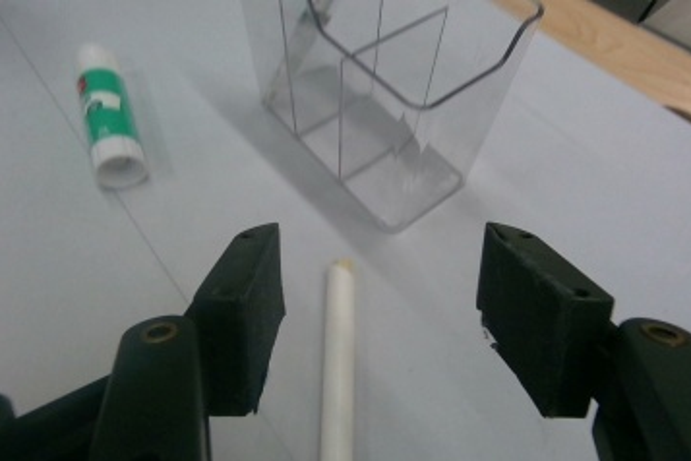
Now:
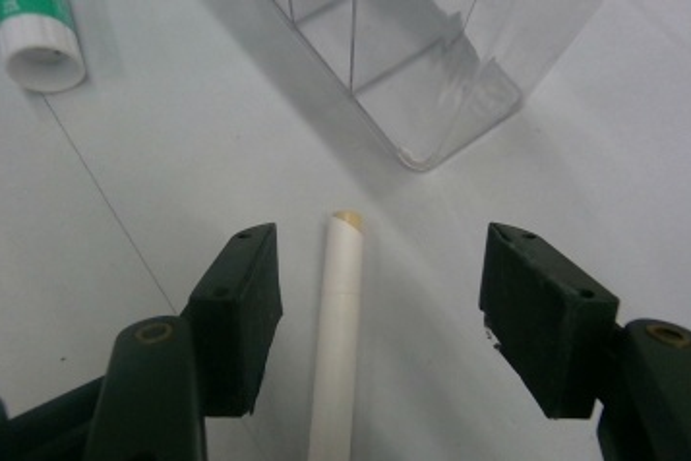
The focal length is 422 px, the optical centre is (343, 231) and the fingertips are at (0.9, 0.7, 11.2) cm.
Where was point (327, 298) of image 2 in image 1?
[330, 323]
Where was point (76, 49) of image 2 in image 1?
[143, 156]
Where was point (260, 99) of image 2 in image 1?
[274, 188]
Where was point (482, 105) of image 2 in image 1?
[433, 183]
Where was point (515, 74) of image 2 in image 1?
[454, 161]
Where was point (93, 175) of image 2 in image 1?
[150, 245]
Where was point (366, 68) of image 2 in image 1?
[350, 163]
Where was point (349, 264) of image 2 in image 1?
[345, 296]
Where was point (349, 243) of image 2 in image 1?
[344, 281]
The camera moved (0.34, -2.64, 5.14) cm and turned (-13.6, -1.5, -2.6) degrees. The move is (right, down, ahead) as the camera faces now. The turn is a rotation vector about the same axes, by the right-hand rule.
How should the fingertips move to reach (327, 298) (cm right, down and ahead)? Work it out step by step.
Match in image 1: (330, 323)
Lens distortion: small
Corrected for the turn = (330, 323) rotated by (13.6, 1.5, 2.6) degrees = (339, 221)
Disparity in y = 221 - 298 = -77 px
Pixels from centre = 221 - 231 = -10 px
Depth = (focal length * move down - pixels from centre * move ahead) / disparity = (422 * (-2.64) - (-10) * 5.14) / (-77) = (-1114.08 - (-51.4)) / (-77) = -1062.68 / (-77) = 13.8 cm
Right of the camera = (x - centre x) * depth / focal length = (327 - 343) * 13.8 / 422 = -0.5 cm
Down from the camera = (y - centre y) * depth / focal length = (298 - 231) * 13.8 / 422 = 2.2 cm
Offset = (right, down, depth) - fingertips = (-0.5, 2.2, 13.8) - (0.9, 0.7, 11.2) = (-1.4, 1.5, 2.6) cm
Would the fingertips close on that exact spot? no
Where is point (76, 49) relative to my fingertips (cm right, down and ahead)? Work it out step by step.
Match in image 1: (143, 156)
Lens distortion: small
Corrected for the turn = (143, 156) rotated by (13.6, 1.5, 2.6) degrees = (148, 38)
Disparity in x = 148 - 76 = 72 px
Pixels from centre = 148 - 343 = -195 px
Depth = (focal length * move right - pixels from centre * move ahead) / disparity = (422 * 0.34 - (-195) * 5.14) / 72 = (143.48 - (-1002.3)) / 72 = 1145.78 / 72 = 15.9 cm
Right of the camera = (x - centre x) * depth / focal length = (76 - 343) * 15.9 / 422 = -10.1 cm
Down from the camera = (y - centre y) * depth / focal length = (49 - 231) * 15.9 / 422 = -6.9 cm
Offset = (right, down, depth) - fingertips = (-10.1, -6.9, 15.9) - (0.9, 0.7, 11.2) = (-11.0, -7.6, 4.7) cm
Would the fingertips close on that exact spot? no
